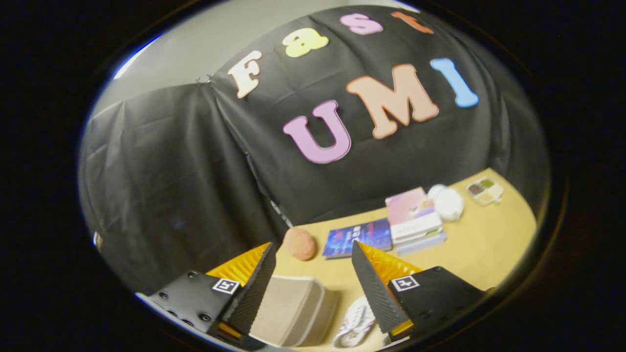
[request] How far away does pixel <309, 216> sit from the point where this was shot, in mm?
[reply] Somewhere near 1065 mm.
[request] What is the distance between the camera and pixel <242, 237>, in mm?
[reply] 780 mm.
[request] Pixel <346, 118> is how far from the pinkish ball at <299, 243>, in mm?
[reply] Best guess: 706 mm.
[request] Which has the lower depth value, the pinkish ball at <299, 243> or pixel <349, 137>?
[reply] The pinkish ball at <299, 243> is nearer.
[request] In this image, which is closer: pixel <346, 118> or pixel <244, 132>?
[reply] Pixel <346, 118> is closest.
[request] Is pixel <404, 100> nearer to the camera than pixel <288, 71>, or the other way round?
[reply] Looks like pixel <404, 100>.
